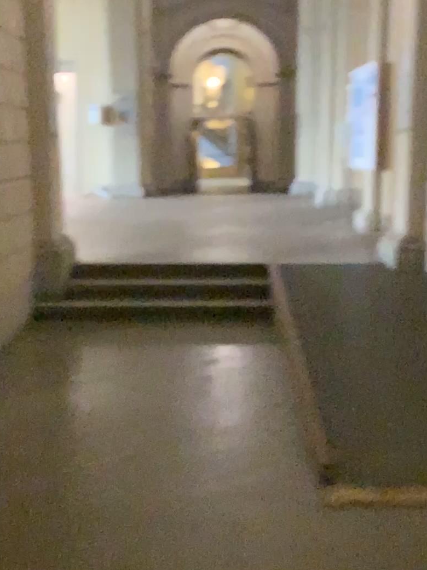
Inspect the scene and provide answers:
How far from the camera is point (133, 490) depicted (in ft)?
12.2

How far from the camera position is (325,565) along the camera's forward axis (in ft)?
10.1

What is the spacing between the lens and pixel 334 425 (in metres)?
4.40

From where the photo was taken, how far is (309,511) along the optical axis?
11.5 ft

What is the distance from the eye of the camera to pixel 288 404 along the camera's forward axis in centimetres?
486

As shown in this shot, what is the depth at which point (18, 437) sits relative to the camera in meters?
4.40
